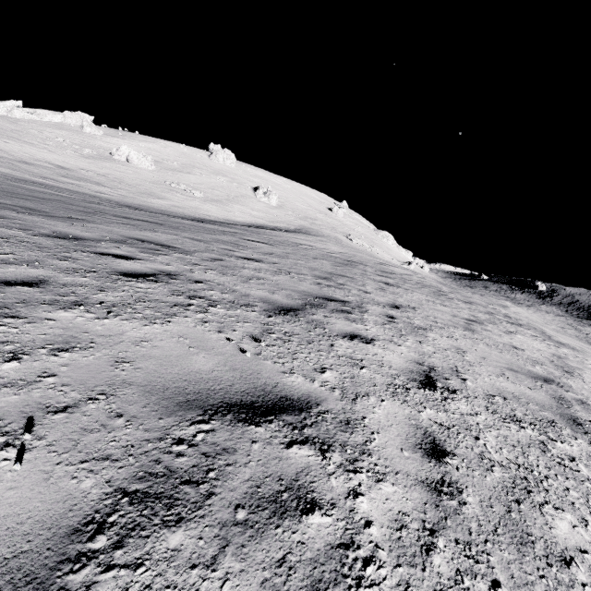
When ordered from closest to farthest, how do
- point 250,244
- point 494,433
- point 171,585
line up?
point 171,585, point 494,433, point 250,244

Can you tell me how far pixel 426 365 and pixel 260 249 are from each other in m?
8.07

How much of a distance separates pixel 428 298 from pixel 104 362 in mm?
11086

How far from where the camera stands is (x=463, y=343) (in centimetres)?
611

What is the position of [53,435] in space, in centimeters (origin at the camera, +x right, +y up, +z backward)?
(-122, -70, -149)

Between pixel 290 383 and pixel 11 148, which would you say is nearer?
pixel 290 383

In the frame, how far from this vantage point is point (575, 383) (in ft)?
19.8

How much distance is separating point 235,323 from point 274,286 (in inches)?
96.1

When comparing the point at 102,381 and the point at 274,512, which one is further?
the point at 102,381

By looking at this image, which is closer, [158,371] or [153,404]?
[153,404]

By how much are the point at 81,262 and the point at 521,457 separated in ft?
18.1

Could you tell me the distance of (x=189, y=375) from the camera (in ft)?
7.48

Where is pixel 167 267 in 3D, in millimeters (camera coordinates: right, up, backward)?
(-2213, 487, -5113)

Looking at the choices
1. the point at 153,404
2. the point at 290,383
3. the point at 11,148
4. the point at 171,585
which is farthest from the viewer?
the point at 11,148

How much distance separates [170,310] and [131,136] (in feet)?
274

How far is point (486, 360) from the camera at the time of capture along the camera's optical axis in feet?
17.7

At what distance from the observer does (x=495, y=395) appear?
3859mm

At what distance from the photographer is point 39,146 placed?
137ft

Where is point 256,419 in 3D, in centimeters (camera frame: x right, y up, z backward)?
(-27, -84, -201)

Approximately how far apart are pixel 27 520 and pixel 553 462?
3.82m

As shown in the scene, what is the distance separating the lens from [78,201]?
1429cm

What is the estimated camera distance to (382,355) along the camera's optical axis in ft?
12.9

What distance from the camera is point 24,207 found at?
766cm
